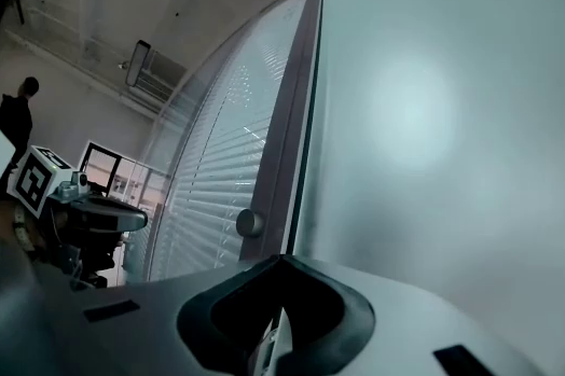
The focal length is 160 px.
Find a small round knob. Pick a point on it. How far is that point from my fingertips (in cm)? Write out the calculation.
Where the fingertips would meet: at (272, 250), depth: about 10.7 cm
Small round knob: at (250, 220), depth: about 17.8 cm
Ahead = object depth - fingertip depth = 17.8 - 10.7 = 7.1 cm
Right of the fingertips: about -3.0 cm
Down from the fingertips: about -0.1 cm
Total distance = sqrt(ahead^2 + right^2 + down^2) = sqrt(7.1^2 + (-3.0)^2 + (-0.1)^2) = 7.7 cm
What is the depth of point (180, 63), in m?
2.501
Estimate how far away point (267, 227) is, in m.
0.174
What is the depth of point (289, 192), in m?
0.175
